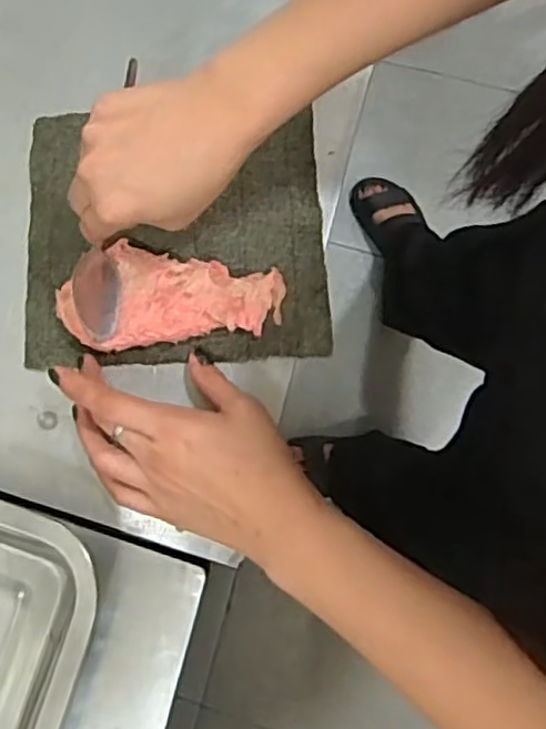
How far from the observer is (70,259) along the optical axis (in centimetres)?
45.0

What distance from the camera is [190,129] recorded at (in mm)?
332

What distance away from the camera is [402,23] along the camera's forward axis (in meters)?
0.322

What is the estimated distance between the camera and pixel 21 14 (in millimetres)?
482

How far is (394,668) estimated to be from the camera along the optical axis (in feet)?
1.169

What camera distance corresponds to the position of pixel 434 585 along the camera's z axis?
36.1 cm

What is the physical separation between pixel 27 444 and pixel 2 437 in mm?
16

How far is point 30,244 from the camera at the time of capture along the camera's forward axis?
454mm

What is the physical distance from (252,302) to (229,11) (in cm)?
22.9

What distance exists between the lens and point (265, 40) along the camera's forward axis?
32.6cm

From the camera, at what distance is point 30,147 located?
46.3 centimetres

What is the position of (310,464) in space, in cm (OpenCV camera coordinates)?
(4.8, 14.9, 119.7)

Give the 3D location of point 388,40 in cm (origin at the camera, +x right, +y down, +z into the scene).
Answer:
(5.2, -15.3, 32.7)

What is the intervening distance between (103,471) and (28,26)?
32.9 centimetres

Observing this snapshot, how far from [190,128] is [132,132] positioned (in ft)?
0.100

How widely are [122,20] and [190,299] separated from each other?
0.229 meters

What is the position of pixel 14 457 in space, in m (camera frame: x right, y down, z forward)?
(-0.161, 0.055, 0.432)
